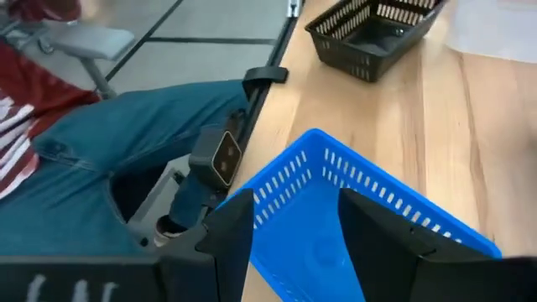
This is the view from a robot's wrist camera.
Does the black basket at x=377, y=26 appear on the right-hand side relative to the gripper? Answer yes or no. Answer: Yes
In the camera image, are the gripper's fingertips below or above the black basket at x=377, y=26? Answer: Below
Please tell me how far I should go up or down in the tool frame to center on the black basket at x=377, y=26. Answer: 9.0 centimeters up
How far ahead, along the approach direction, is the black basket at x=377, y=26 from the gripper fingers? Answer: 34.5 centimeters
